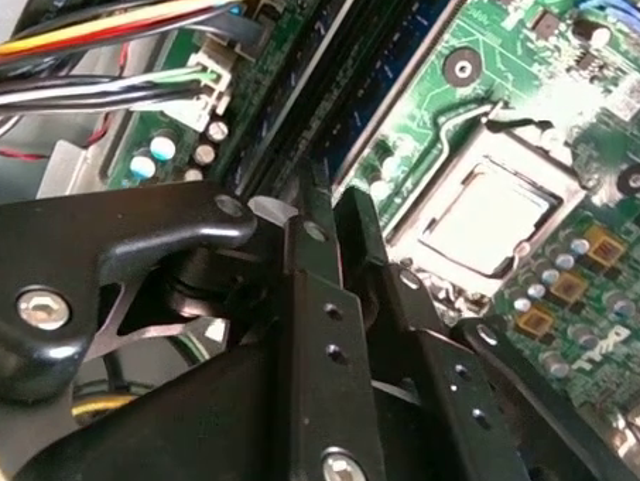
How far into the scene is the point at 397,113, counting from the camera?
17.8 cm
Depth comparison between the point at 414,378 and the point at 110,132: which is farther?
the point at 110,132
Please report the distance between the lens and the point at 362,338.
9.6 cm
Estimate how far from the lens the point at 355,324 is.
9.8 cm
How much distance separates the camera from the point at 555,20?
16.5 cm
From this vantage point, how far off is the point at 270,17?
15.4 cm
